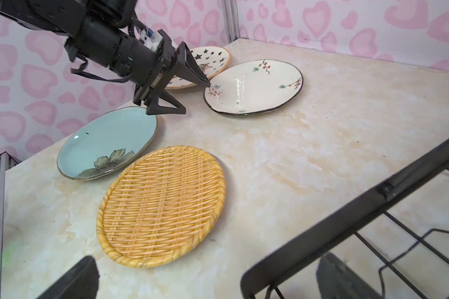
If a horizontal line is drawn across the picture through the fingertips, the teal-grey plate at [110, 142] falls above it.
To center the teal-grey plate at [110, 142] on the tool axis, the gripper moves 18.7 cm to the left and 12.2 cm down.
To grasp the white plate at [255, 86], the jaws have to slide right.
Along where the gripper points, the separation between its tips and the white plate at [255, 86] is 42.5 cm.
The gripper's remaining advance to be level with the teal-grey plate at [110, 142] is 34.4 cm.
